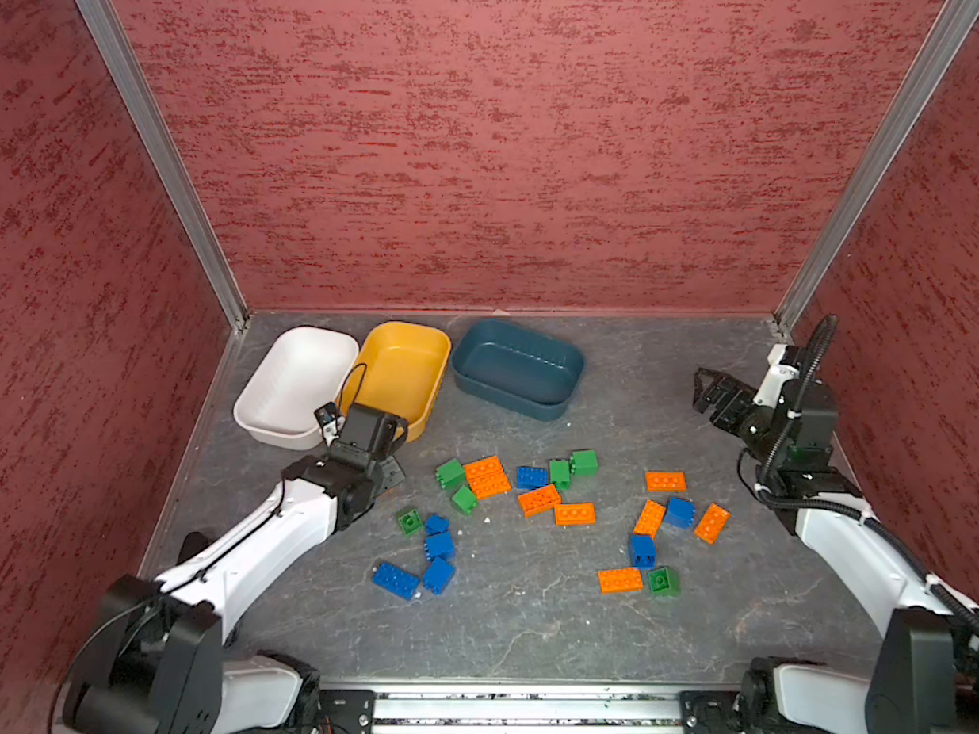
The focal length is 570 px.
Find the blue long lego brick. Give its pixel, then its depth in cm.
(390, 578), 86.6 cm
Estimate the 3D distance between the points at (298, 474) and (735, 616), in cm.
66.5
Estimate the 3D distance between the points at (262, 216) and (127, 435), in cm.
45.7
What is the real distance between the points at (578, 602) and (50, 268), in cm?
85.8
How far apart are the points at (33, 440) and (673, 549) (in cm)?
90.9
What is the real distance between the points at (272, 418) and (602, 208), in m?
0.724
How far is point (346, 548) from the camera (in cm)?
91.6
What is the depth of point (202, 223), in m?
1.074
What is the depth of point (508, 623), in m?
0.842
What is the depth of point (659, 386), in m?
1.126
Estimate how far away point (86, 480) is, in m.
0.809
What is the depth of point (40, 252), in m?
0.723
